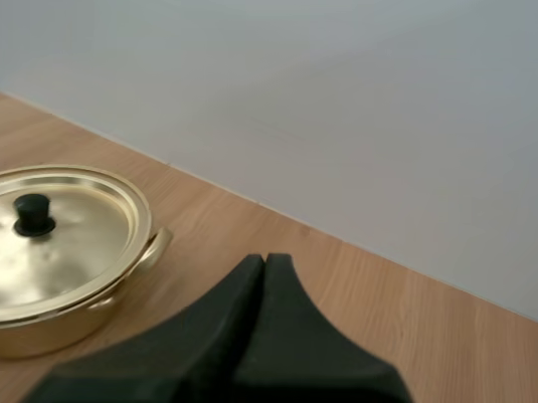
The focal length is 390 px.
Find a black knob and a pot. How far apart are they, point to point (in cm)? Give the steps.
Black knob: pixel (33, 214), depth: about 28.7 cm
Pot: pixel (48, 328), depth: about 26.6 cm
Offset in the image plane: about 8.0 cm
Depth offset = 28.7 - 26.6 = 2.1 cm
Straight-line distance = sqrt(offset in the image plane^2 + depth offset^2) = sqrt(8.0^2 + 2.1^2) = 8.3 cm
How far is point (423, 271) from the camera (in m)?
0.460
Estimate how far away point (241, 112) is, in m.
0.449
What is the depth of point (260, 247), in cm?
44.0
